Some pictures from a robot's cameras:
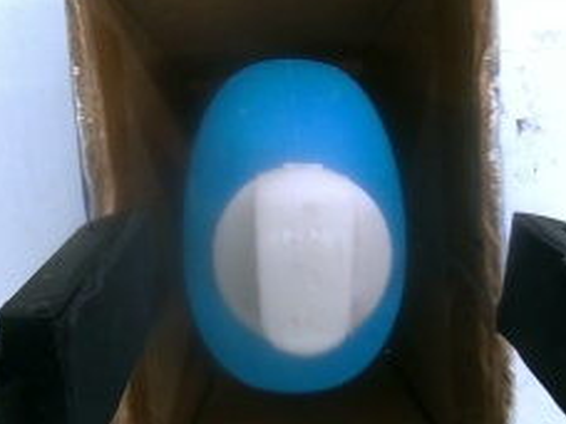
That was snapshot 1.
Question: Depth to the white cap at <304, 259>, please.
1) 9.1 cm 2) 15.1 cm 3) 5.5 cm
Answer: 1)

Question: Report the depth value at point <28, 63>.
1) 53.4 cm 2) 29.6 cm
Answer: 2)

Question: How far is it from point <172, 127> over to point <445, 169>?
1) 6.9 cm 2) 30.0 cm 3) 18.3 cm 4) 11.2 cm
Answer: 4)

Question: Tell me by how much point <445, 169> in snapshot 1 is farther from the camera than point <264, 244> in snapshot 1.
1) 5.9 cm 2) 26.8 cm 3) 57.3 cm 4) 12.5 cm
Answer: 1)

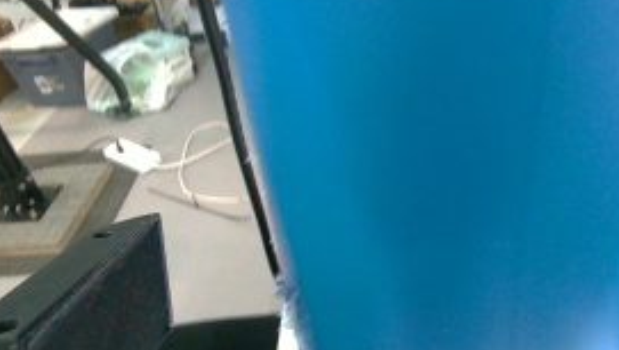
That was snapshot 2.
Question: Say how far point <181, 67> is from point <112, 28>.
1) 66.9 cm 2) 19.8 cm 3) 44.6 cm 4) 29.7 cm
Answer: 3)

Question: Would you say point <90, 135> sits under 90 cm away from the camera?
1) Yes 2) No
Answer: 2)

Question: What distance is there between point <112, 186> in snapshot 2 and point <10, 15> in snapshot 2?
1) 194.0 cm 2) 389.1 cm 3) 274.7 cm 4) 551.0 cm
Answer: 1)

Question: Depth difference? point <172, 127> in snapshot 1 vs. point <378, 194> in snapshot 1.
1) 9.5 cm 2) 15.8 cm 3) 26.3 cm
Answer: 1)

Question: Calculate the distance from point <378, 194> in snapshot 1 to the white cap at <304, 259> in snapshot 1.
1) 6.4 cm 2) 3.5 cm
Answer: 2)

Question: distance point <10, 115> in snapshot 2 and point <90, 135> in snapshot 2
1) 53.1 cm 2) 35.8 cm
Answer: 1)

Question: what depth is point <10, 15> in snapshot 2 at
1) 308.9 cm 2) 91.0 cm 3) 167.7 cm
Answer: 1)

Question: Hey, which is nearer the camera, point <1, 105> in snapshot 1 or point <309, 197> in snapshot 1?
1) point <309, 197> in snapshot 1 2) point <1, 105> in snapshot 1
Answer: 1)

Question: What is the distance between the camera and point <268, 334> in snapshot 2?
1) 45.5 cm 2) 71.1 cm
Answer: 1)

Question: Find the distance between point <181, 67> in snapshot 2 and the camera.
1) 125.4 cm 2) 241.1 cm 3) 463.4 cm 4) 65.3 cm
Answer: 2)

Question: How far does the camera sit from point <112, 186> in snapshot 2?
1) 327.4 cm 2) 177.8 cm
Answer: 2)

